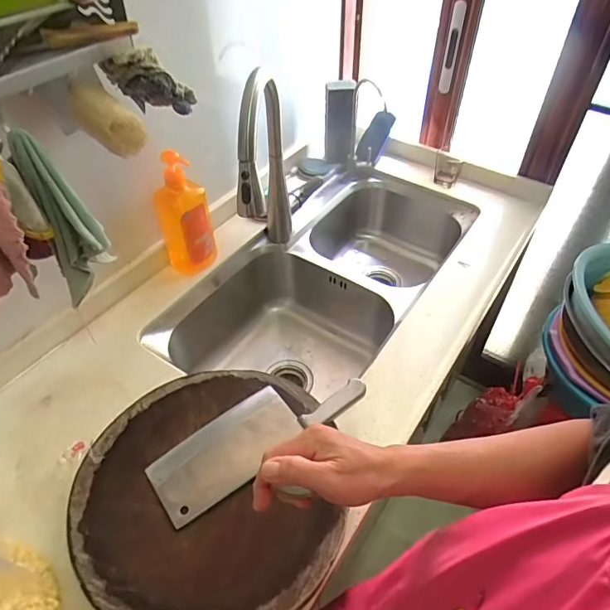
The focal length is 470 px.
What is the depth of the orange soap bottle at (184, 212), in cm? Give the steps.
Edge pixels: (169, 149), (196, 273)
True size ≈ 24.8 cm
Apparent size = √((196 − 169)² + (273 − 149)²) = 127 px
Depth = focal length × true size / apparent size = 470 × 24.8 / 127 = 91.8 cm
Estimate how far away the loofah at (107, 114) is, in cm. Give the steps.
Edge pixels: (69, 87), (143, 148)
True size ≈ 11.8 cm
Apparent size = √((143 − 69)² + (148 − 87)²) = 96 px
Depth = focal length × true size / apparent size = 470 × 11.8 / 96 = 57.8 cm
